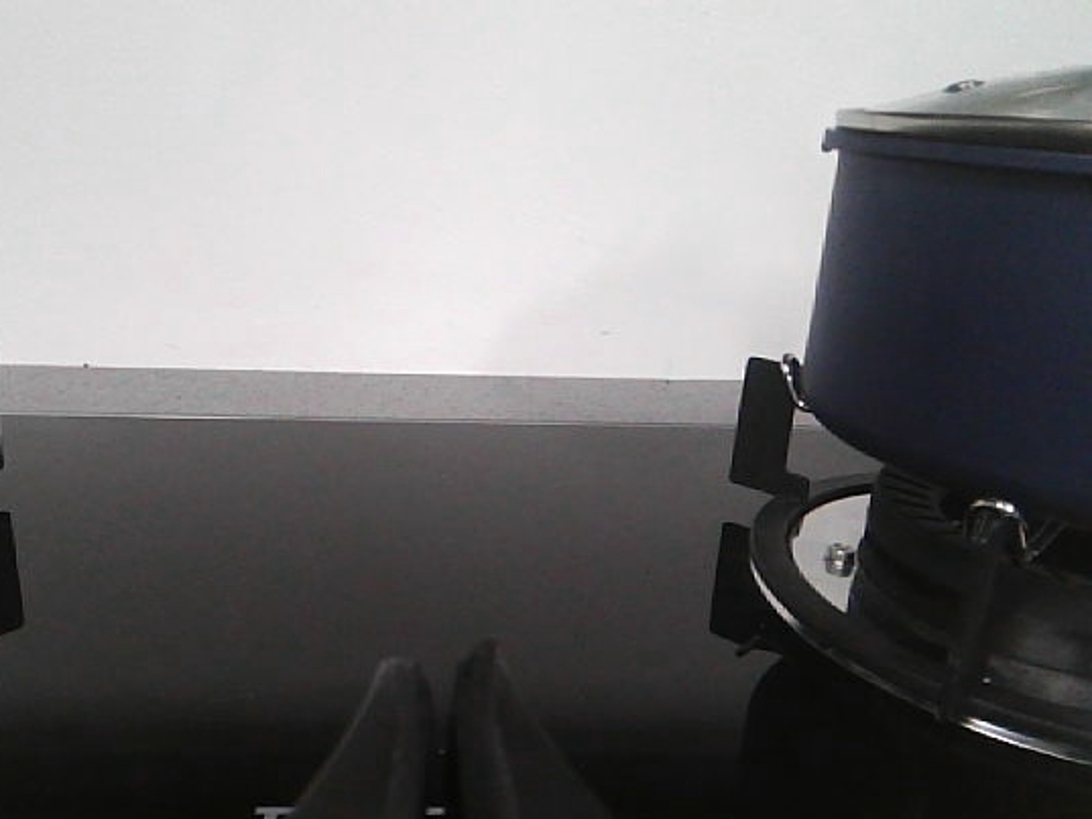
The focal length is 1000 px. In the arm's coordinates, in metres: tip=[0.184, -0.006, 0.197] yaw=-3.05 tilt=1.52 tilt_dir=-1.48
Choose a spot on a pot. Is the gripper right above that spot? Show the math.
Pot: at (960, 305)
Where the gripper would land: below the picture
Error right in the picture ≈ 0.130 m
Error up in the picture ≈ 0.150 m
Picture right, in the arm's axes = (cos(yaw), sin(yaw)) = (cos(-3.05), sin(-3.05)) = (-0.996, -0.091)
Picture up, in the arm's axes = (-sin(yaw), cos(yaw)) = (0.091, -0.996)
Move = error right × picture right + error up × picture up = 0.130 × (-0.996, -0.091) + 0.150 × (0.091, -0.996) = (-0.116, -0.161) m
New position = tip + move = (0.184, -0.006) + (-0.116, -0.161) = (0.068, -0.167) m
Length of the move = √((-0.116)² + (-0.161)²) = 0.198 m
Lined up (within 0.02 m)? 0.198 ≥ 0.02, so no
